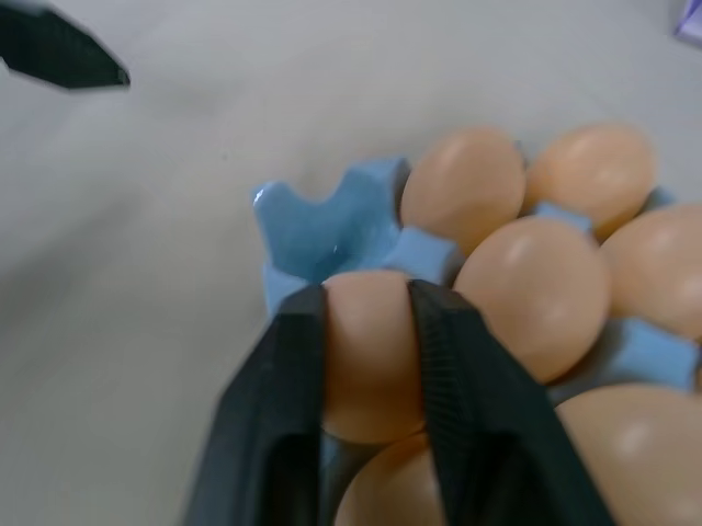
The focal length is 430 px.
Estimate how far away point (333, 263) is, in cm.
15.2
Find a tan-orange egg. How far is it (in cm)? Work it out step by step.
Location: (464, 191)
Edge pixels: (419, 161), (519, 210)
Span in the image = sqrt((519 - 419)^2 + (210 - 161)^2) = 111 px
Real span ≈ 3.3 cm
Distance = focal length * real span / span in the image = 430 * 3.3 / 111 = 12.8 cm
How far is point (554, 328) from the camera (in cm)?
9.2
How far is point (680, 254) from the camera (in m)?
0.104
